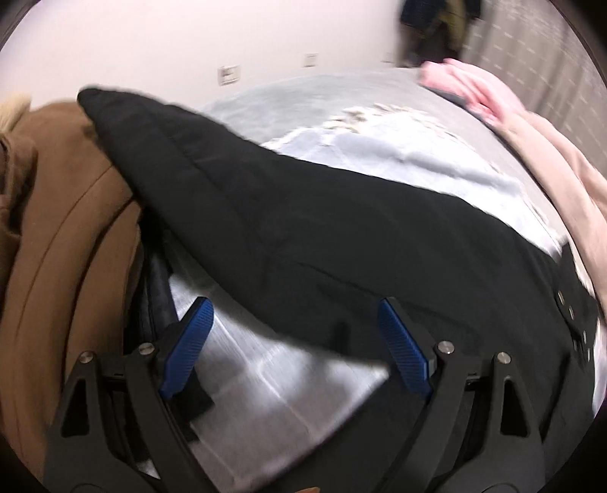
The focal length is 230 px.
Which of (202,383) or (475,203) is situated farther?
(475,203)

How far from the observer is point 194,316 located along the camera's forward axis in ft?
0.298

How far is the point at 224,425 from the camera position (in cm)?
9.9

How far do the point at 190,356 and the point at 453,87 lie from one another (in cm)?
89.0

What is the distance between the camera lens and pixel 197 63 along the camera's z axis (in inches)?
28.18

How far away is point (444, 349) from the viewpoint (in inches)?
2.56

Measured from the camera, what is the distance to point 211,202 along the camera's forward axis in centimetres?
14.4

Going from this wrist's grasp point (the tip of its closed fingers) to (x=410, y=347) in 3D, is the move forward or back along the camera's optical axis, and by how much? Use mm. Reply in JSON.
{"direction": "back", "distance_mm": 60}

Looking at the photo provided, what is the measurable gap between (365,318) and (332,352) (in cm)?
2.9

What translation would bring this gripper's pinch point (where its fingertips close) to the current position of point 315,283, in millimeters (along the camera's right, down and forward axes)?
(12, -10, 9)

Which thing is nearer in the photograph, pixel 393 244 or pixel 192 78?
pixel 393 244

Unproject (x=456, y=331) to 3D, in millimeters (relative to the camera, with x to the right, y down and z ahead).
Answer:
(109, 61, 125)

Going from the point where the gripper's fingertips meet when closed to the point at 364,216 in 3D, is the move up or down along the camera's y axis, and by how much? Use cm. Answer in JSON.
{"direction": "up", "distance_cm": 5.4}

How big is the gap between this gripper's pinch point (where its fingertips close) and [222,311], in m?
0.048

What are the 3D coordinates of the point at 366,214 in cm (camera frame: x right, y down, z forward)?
(5.2, -2.2, 17.1)

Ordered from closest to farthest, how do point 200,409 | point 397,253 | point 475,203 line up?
point 200,409, point 397,253, point 475,203

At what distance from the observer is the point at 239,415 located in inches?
4.09

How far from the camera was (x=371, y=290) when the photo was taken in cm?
13.8

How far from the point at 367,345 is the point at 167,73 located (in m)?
1.103

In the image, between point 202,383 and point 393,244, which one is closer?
point 202,383

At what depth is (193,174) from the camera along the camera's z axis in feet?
0.482

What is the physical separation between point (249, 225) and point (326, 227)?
0.173ft

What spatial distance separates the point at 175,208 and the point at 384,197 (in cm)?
15.9

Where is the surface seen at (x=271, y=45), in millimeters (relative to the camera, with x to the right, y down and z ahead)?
(-121, -951, 827)

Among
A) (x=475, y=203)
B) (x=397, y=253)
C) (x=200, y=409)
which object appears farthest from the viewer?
(x=475, y=203)

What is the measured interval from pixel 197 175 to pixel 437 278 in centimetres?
18.6

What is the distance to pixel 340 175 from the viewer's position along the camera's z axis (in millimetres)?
193
